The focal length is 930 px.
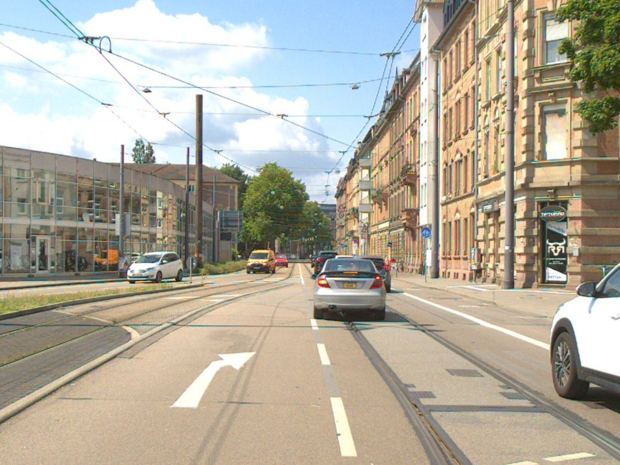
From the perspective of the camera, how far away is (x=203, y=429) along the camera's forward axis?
27.0 feet

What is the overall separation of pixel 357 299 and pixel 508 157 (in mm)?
18399

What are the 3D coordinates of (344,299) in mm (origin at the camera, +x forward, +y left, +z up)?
(20940, -776, -1437)

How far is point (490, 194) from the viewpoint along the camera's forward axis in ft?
148

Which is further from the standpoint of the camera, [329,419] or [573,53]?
[573,53]

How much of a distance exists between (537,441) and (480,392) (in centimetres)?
296

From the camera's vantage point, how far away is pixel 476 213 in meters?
48.4

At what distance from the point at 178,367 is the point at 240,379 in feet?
4.74

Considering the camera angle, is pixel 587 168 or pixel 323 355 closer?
pixel 323 355

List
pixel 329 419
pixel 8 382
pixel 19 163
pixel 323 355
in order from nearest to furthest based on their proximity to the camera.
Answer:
pixel 329 419 → pixel 8 382 → pixel 323 355 → pixel 19 163

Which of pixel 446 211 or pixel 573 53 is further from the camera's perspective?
pixel 446 211

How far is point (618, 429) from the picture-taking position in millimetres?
8654

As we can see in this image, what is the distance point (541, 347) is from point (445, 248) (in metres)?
42.5

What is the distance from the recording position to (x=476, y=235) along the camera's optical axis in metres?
48.3

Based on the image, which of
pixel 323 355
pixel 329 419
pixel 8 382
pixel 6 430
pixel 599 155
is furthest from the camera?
pixel 599 155

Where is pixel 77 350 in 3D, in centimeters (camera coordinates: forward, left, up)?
(1476, 376, -181)

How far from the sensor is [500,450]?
296 inches

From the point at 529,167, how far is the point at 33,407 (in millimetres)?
31406

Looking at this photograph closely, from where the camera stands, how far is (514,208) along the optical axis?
4068cm

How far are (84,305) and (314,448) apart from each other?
20.1 m

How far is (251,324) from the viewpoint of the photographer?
20.4m

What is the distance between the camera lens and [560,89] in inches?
1445

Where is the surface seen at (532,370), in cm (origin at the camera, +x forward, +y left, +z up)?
(1306, -311, -183)
